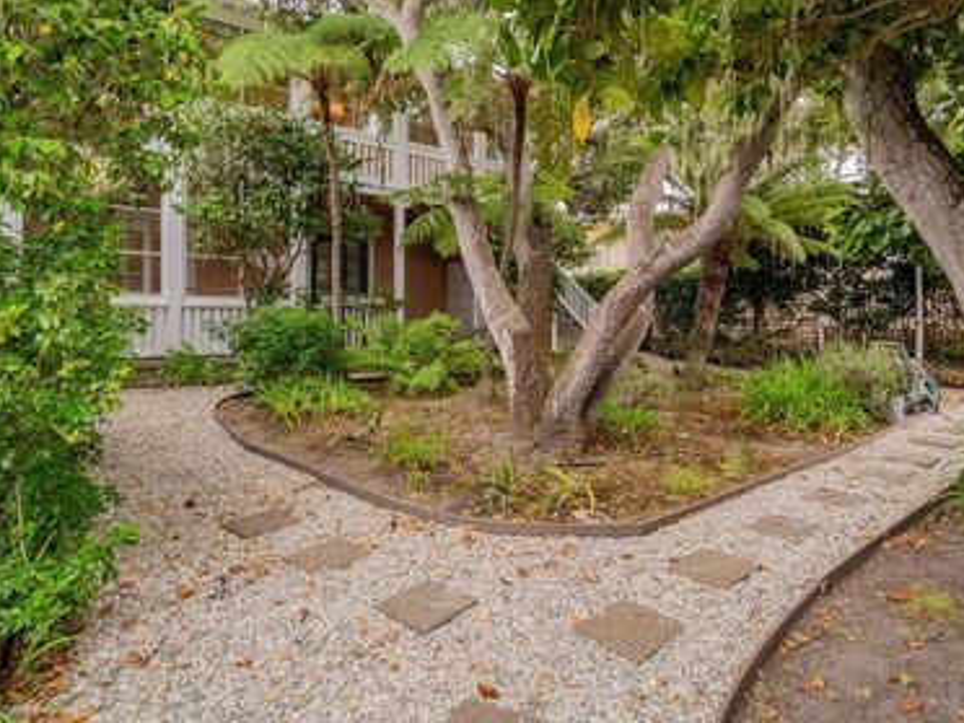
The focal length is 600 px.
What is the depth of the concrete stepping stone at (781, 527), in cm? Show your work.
Endpoints: (756, 519), (810, 535)
Physical size ≈ 34.0 cm
Apparent size = √((810 - 756)² + (535 - 519)²) = 56 px
Depth = focal length × physical size / apparent size = 600 × 34.0 / 56 = 364.3 cm
